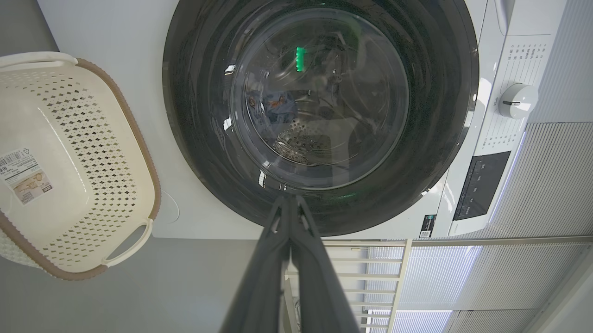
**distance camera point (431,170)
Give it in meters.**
~0.346 m

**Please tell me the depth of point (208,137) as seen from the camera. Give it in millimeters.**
~373 mm

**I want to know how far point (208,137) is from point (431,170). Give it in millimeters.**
~358 mm

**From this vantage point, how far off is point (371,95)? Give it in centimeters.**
~35.8 cm

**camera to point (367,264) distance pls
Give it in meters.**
~1.491 m

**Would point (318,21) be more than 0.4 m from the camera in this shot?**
no

